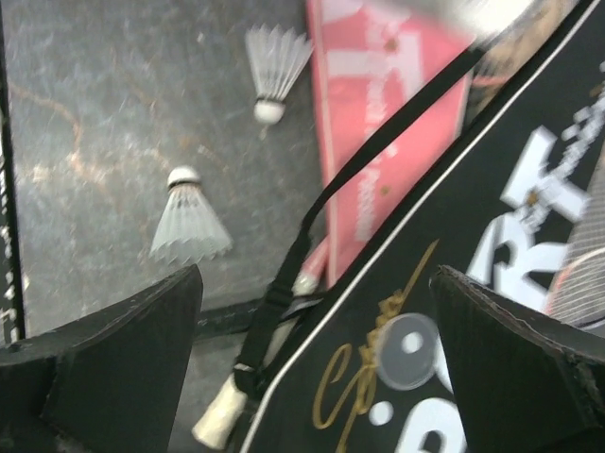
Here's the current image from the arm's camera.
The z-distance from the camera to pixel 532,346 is 8cm.
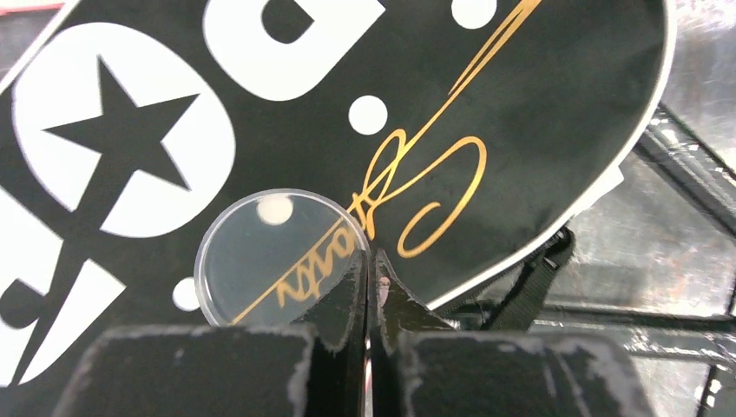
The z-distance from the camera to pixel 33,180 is 18cm.
